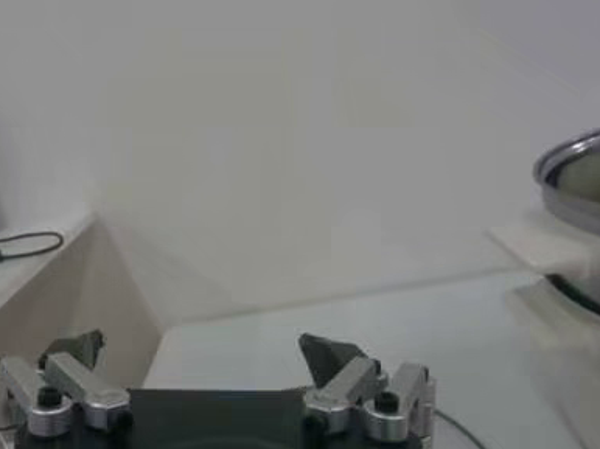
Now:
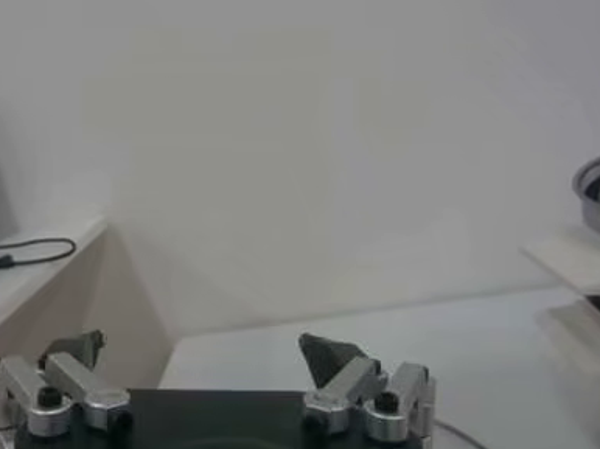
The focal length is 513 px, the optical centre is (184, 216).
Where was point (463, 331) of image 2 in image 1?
[441, 314]
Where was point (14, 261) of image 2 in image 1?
[3, 255]
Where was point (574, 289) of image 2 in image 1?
[532, 269]
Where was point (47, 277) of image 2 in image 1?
[36, 270]
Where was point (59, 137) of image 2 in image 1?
[45, 132]
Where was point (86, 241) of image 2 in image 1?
[74, 234]
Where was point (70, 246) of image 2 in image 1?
[58, 239]
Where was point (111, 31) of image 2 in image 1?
[93, 27]
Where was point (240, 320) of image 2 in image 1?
[226, 308]
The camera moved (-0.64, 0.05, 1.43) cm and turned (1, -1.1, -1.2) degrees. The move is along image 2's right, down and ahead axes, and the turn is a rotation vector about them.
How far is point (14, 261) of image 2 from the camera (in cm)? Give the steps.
In image 1: (3, 255)
Lens distortion: small
Corrected for the turn = (3, 255) rotated by (-1, 1.1, 1.2) degrees = (13, 260)
Shift in x = 13 - 14 = -1 px, too small to triangulate
Depth ≈ 60.1 cm
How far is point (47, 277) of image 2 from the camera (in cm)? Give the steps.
In image 1: (36, 270)
Lens distortion: small
Corrected for the turn = (36, 270) rotated by (-1, 1.1, 1.2) degrees = (45, 276)
Shift in x = 45 - 47 = -2 px, too small to triangulate
Depth ≈ 56.3 cm
